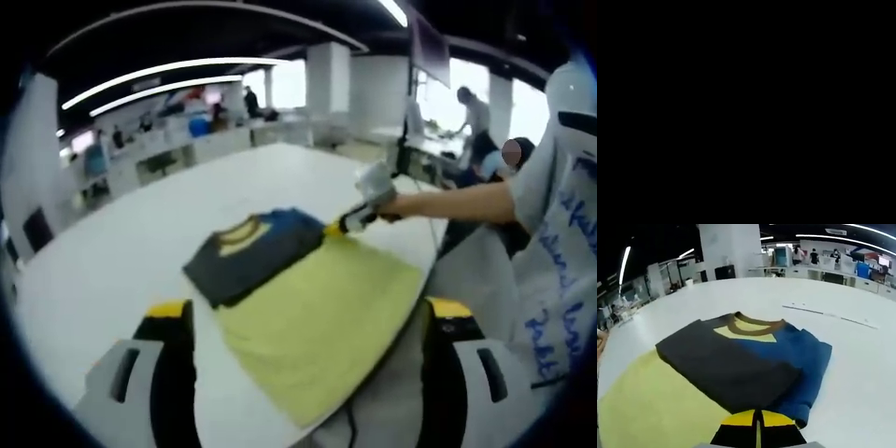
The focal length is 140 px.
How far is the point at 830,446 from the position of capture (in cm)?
8.0

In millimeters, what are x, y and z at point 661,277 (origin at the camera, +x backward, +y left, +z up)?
(-5006, 3907, 2764)

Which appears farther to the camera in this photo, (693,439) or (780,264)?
(780,264)

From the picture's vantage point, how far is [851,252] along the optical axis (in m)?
3.422

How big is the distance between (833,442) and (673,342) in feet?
1.089

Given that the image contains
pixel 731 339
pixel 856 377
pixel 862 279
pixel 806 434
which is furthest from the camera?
pixel 862 279

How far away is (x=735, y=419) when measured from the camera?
87 millimetres

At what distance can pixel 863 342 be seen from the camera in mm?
200

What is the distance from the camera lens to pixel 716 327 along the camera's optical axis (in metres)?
0.329

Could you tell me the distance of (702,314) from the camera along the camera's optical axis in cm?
44.2

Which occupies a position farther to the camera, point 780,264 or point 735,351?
point 780,264

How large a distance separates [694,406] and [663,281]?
6.800m

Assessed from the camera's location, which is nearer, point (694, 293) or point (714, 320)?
point (714, 320)

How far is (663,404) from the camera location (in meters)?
0.154

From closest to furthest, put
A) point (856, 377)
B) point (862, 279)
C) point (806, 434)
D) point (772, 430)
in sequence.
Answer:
point (772, 430) < point (806, 434) < point (856, 377) < point (862, 279)

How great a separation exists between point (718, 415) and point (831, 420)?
12.7 cm

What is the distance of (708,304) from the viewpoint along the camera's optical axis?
537 millimetres

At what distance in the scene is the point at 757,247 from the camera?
2.822 metres

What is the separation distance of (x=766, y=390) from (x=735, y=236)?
3050 millimetres

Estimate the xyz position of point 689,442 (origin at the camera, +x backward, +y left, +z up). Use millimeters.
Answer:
(-106, 66, -113)

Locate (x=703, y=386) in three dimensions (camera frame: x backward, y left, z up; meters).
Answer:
(-0.174, 0.060, -0.068)

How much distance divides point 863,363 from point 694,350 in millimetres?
305

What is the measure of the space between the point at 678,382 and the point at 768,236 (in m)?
7.123
